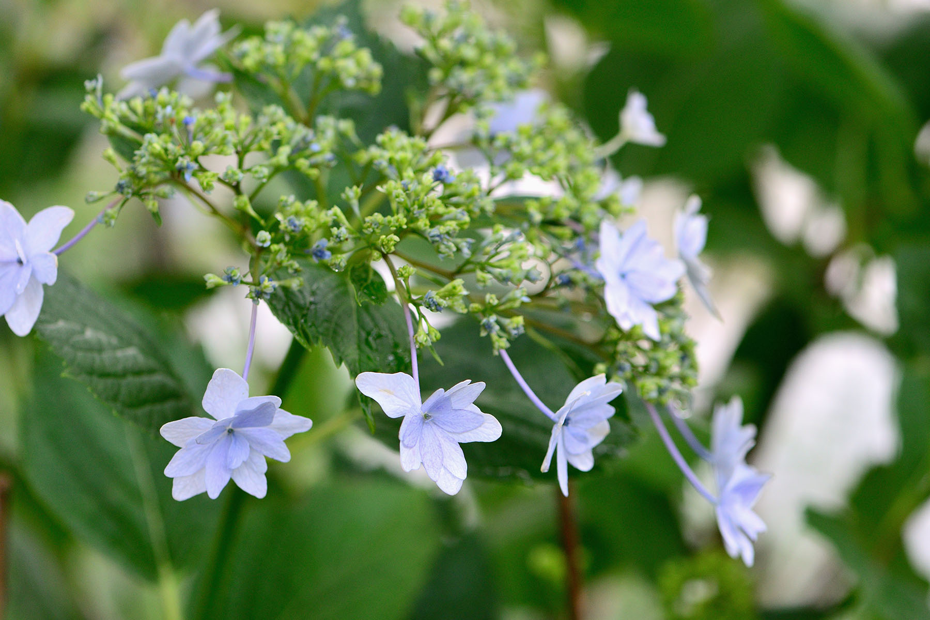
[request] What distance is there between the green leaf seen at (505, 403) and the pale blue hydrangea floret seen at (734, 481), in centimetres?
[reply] around 6.0 centimetres
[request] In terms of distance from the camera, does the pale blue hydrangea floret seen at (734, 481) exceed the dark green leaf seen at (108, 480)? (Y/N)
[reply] N
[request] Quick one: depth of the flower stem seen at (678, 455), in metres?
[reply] around 0.269 metres
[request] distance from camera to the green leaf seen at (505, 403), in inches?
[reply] around 11.0 inches
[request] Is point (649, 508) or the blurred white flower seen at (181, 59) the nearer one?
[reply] the blurred white flower seen at (181, 59)
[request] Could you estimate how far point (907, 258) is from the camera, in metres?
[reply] around 0.414 metres
